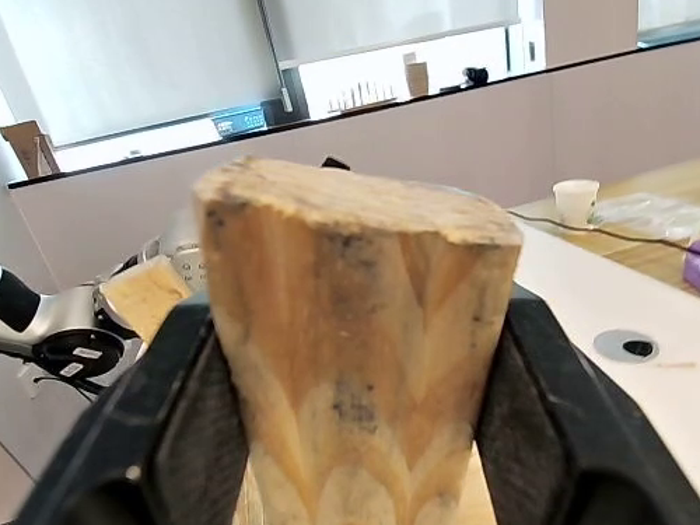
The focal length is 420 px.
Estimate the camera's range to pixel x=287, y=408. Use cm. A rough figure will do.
Roughly 7 cm.
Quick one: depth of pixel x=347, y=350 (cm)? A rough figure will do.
6 cm or so.
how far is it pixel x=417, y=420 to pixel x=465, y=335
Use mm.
It's about 17 mm.
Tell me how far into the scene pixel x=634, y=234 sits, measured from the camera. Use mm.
Somewhere near 712 mm.
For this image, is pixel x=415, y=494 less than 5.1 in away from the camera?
yes
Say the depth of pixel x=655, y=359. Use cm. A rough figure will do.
About 42 cm from the camera.
